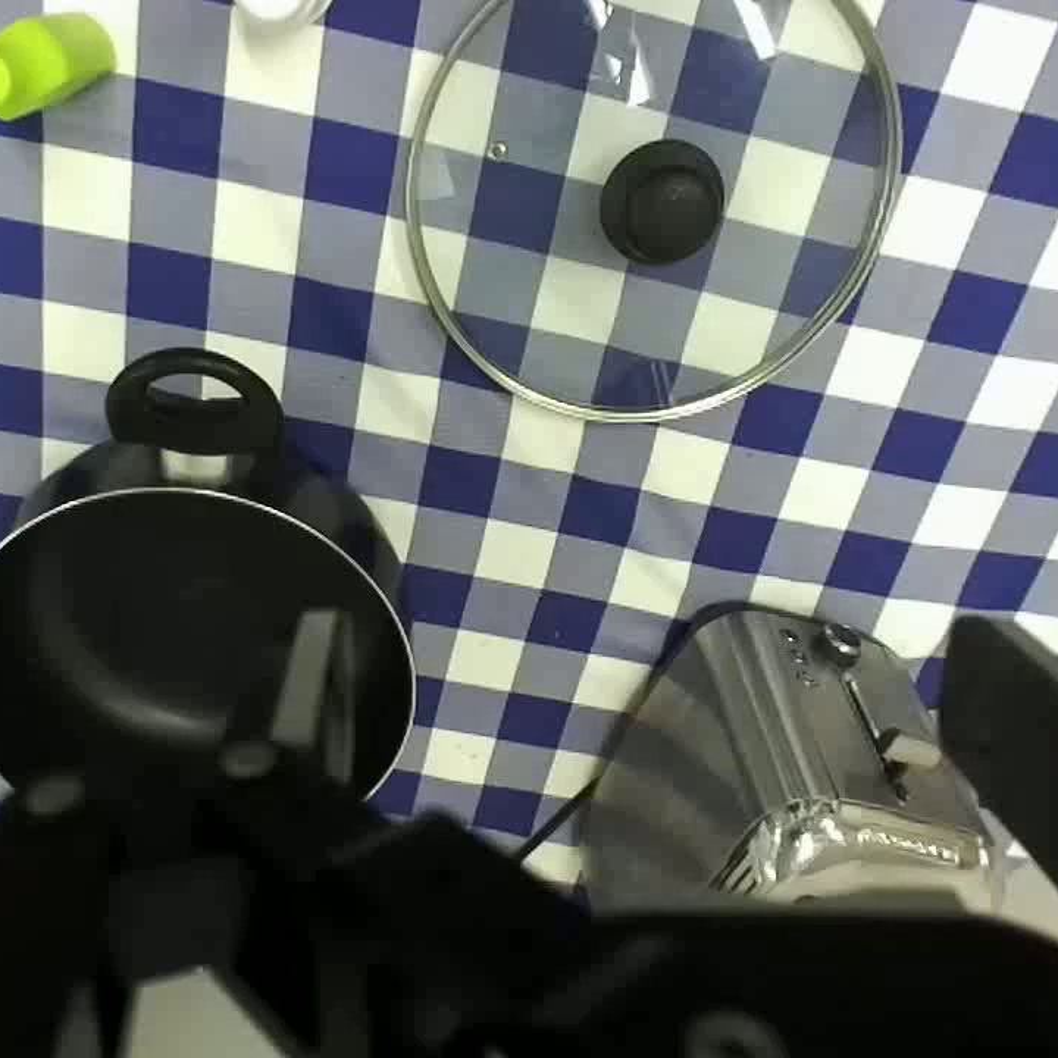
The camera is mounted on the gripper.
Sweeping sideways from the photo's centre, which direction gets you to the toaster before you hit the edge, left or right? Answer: right
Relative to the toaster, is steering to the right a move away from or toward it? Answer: toward
